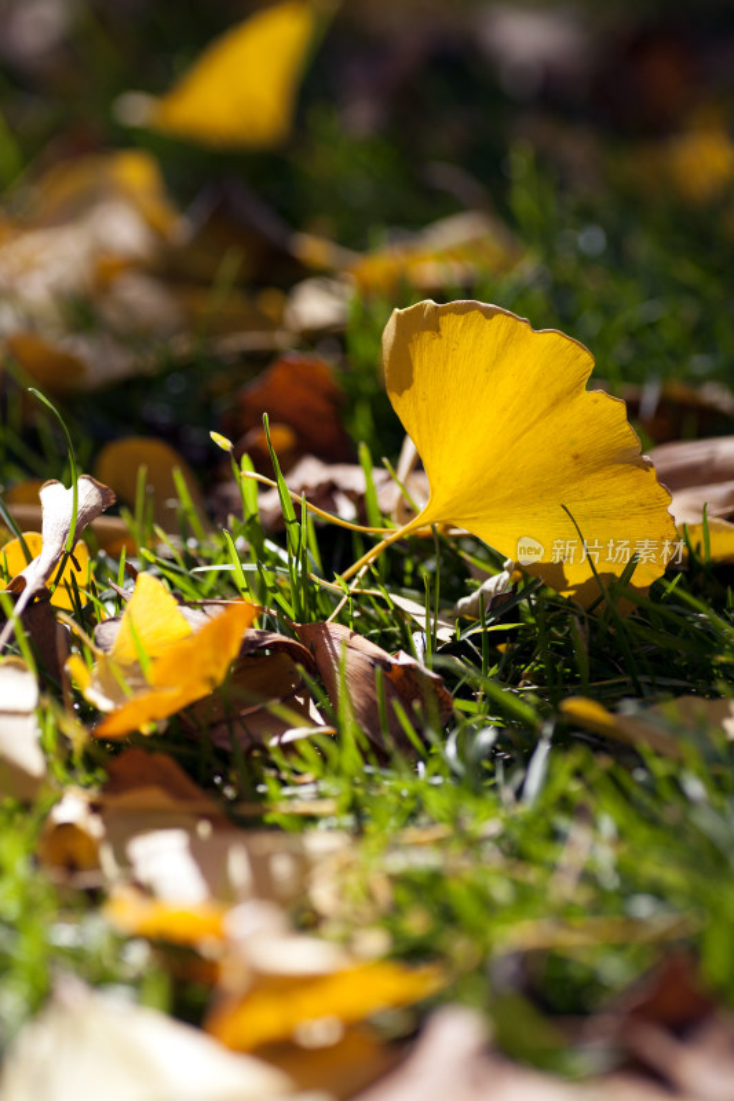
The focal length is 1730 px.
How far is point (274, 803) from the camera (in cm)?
30.6
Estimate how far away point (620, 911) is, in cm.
26.9
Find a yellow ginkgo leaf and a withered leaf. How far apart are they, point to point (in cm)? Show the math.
Yellow ginkgo leaf: at (526, 447), depth ≈ 31.7 cm
Withered leaf: at (375, 681), depth ≈ 32.0 cm
Gap across the image ≈ 5.1 cm
Depth gap = 32.0 - 31.7 = 0.3 cm
Straight-line distance = √(gap across the image² + depth gap²) = √(5.1² + 0.3²) = 5.1 cm
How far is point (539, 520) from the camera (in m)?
0.322
